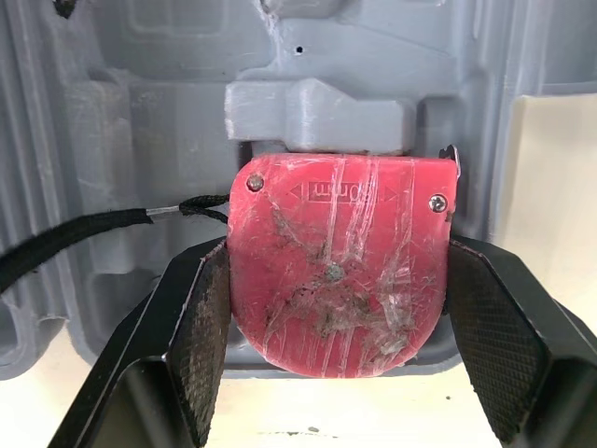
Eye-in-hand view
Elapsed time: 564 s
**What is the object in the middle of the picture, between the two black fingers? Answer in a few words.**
A worn red tape measure

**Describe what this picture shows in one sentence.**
Two black gripper fingers are on either side of a worn red object with screws and scuffed clear tape on it, above a grey molded plastic case on a pale surface.

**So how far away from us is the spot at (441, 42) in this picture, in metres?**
0.098

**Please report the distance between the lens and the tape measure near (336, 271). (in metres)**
0.088

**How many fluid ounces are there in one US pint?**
There are 16 US fluid ounces in one US pint.

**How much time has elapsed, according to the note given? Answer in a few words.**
564 s

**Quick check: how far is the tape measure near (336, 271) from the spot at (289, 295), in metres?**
0.013

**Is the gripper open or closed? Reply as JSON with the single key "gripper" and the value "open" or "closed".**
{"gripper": "open"}

